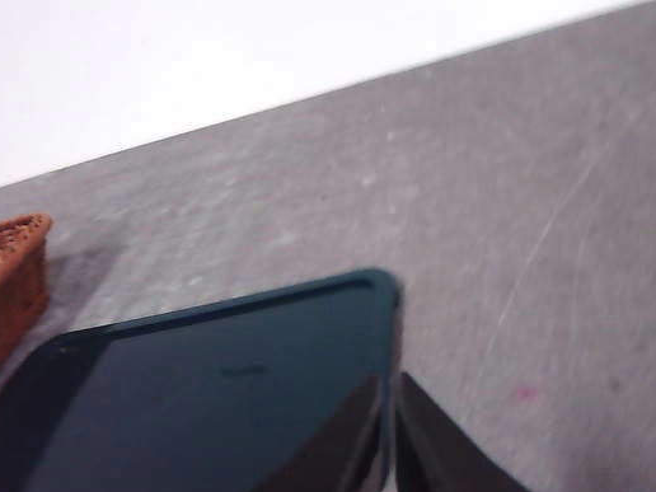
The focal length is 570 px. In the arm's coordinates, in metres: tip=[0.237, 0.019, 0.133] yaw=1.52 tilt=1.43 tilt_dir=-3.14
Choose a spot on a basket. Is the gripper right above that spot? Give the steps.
Basket: pixel (9, 286)
Going straight down, the gripper lands: below the image
Offset right in the image ≈ -0.302 m
Offset up in the image ≈ 0.255 m
Image right, in the arm's axes = (cos(yaw), sin(yaw)) = (cos(1.52), sin(1.52)) = (0.051, 0.999)
Image up, in the arm's axes = (-sin(yaw), cos(yaw)) = (-0.999, 0.051)
Move = offset right × image right + offset up × image up = -0.302 × (0.051, 0.999) + 0.255 × (-0.999, 0.051) = (-0.270, -0.289) m
New position = tip + move = (0.237, 0.019) + (-0.270, -0.289) = (-0.033, -0.270) m
Length of the move = √((-0.270)² + (-0.289)²) = 0.396 m
Lined up (within 0.02 m)? 0.396 ≥ 0.02, so no
